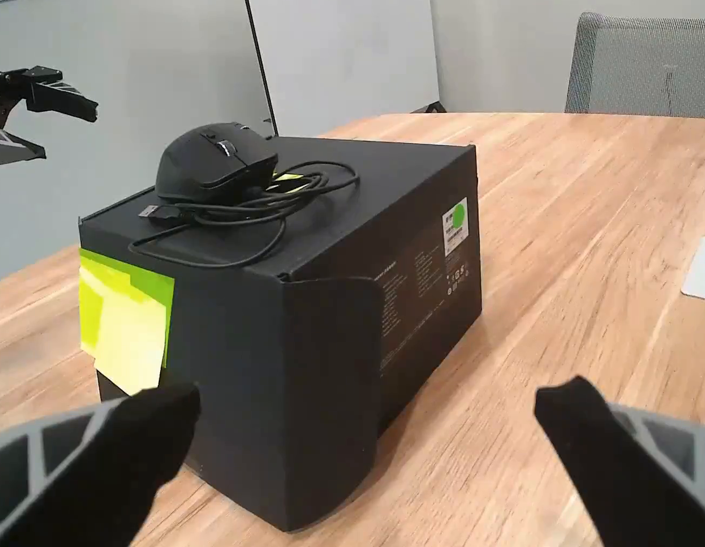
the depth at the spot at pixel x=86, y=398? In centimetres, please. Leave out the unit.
44.6

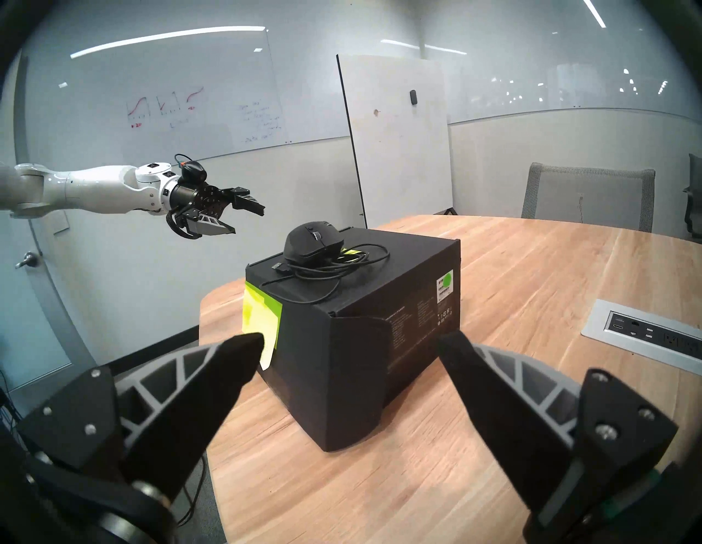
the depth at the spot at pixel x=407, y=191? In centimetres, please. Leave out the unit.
249.1

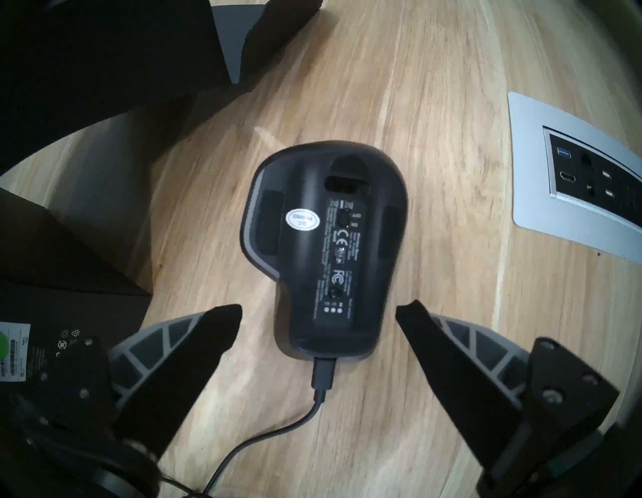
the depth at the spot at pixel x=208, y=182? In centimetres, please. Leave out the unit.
18.5

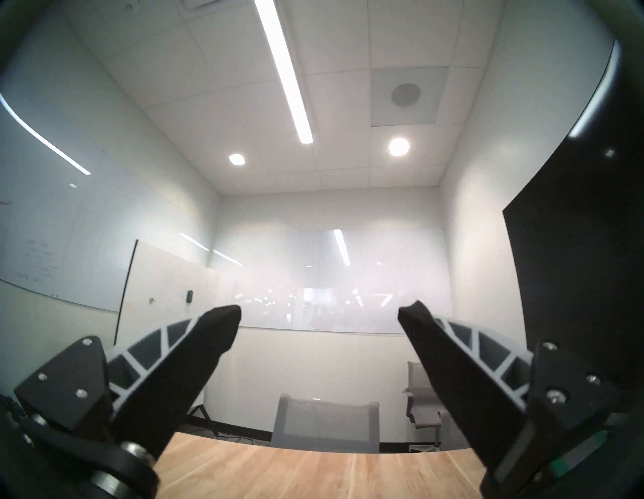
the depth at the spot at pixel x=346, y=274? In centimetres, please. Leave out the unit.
287.0

